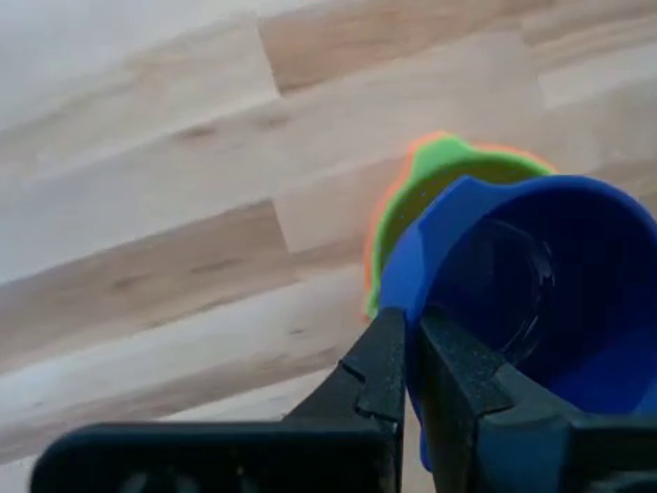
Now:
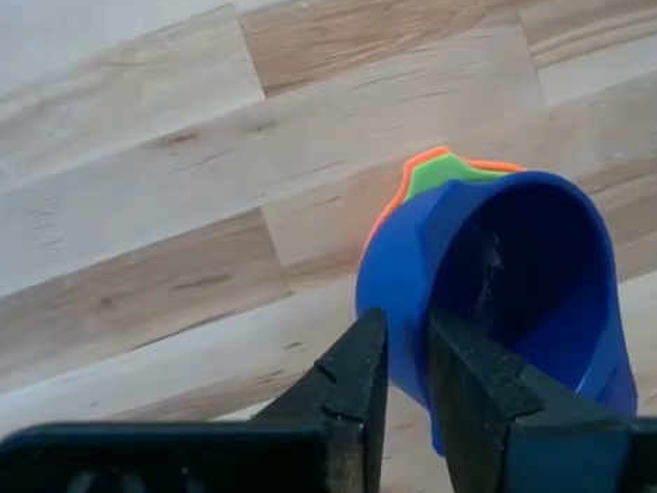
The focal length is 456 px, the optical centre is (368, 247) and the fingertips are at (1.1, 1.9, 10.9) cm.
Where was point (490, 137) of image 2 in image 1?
[493, 136]
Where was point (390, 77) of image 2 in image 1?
[396, 78]
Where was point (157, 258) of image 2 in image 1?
[171, 243]
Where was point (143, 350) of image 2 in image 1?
[154, 332]
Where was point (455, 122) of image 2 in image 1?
[459, 121]
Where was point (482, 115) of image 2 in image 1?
[484, 113]
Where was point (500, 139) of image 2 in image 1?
[503, 137]
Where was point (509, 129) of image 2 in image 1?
[511, 129]
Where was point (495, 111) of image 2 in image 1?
[496, 109]
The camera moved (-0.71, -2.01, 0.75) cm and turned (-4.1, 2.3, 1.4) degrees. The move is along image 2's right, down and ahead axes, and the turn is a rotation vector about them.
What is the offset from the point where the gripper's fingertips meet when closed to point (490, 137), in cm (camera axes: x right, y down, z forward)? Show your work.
Same point in image 1: (493, 136)
Lens distortion: small
Without the rotation = (493, 136) rotated by (4.1, -2.3, -1.4) degrees = (473, 99)
Shift in y = 99 - 137 = -38 px
Pixels from centre = 99 - 247 = -148 px
Depth = (focal length * move down - pixels from centre * move ahead) / shift = (456 * (-2.01) - (-148) * 0.75) / (-38) = (-916.56 - (-111)) / (-38) = -805.56 / (-38) = 21.2 cm
Right of the camera = (x - centre x) * depth / focal length = (490 - 368) * 21.2 / 456 = 5.7 cm
Down from the camera = (y - centre y) * depth / focal length = (137 - 247) * 21.2 / 456 = -5.1 cm
Offset = (right, down, depth) - fingertips = (5.7, -5.1, 21.2) - (1.1, 1.9, 10.9) = (4.6, -7.0, 10.3) cm
Would closing now pinch that exact spot? no
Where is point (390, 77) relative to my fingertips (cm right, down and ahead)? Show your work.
Same point in image 1: (396, 78)
Lens distortion: small
Without the rotation = (396, 78) rotated by (4.1, -2.3, -1.4) degrees = (374, 40)
Shift in y = 40 - 77 = -37 px
Pixels from centre = 40 - 247 = -207 px
Depth = (focal length * move down - pixels from centre * move ahead) / shift = (456 * (-2.01) - (-207) * 0.75) / (-37) = (-916.56 - (-155.25)) / (-37) = -761.31 / (-37) = 20.6 cm
Right of the camera = (x - centre x) * depth / focal length = (390 - 368) * 20.6 / 456 = 1.0 cm
Down from the camera = (y - centre y) * depth / focal length = (77 - 247) * 20.6 / 456 = -7.7 cm
Offset = (right, down, depth) - fingertips = (1.0, -7.7, 20.6) - (1.1, 1.9, 10.9) = (-0.1, -9.6, 9.7) cm
Would closing now pinch that exact spot? no
